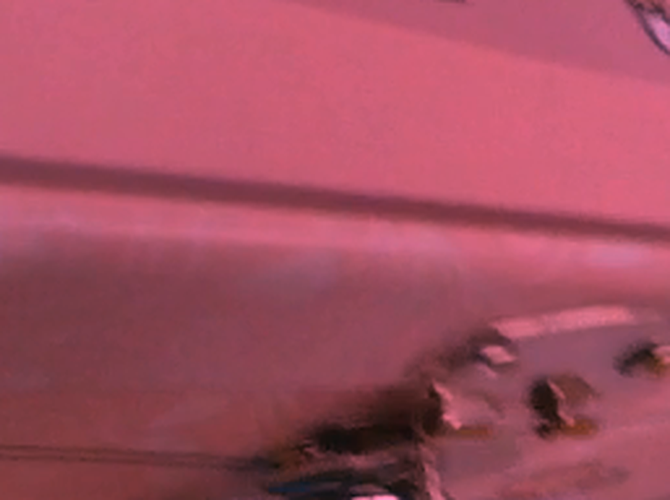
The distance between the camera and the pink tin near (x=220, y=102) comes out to 5 cm.
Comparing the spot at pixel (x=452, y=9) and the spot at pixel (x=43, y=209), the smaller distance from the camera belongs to the spot at pixel (x=43, y=209).
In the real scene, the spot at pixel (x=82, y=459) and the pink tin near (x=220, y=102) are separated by 3 cm, point to point.
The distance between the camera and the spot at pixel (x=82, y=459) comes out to 7 cm.
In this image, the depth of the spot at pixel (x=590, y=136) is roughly 7 cm.
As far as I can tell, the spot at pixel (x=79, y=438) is 7 cm from the camera.
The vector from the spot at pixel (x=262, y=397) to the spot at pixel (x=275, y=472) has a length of 2 cm.
